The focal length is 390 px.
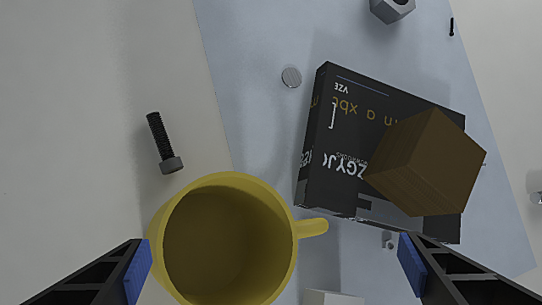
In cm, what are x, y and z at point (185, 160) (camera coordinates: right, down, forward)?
(-6.3, 0.6, 28.4)

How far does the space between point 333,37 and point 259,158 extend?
13.9 centimetres

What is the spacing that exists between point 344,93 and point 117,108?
177 mm

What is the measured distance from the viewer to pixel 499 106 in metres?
0.421

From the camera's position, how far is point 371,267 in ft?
1.054

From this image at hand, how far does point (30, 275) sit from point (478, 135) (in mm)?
405

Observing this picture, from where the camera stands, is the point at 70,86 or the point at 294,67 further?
the point at 294,67

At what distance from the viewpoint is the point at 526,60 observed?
45.4 cm

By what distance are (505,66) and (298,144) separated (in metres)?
0.283

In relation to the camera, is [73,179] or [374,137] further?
[374,137]

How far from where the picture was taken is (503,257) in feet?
1.236

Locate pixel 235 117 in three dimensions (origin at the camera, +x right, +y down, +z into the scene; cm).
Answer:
(-2.8, -2.8, 30.5)

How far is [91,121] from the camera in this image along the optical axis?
0.266 metres

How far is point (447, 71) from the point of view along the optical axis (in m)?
0.402

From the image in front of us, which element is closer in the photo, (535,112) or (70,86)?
(70,86)

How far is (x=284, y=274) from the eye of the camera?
0.688 ft

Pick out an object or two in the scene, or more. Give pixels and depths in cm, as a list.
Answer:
- mug [226,241]: 27.8 cm
- box [350,147]: 31.4 cm
- nut [391,246]: 33.0 cm
- bolt [163,145]: 26.8 cm
- coin [291,77]: 32.9 cm
- cube [425,165]: 26.7 cm

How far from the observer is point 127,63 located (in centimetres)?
28.3
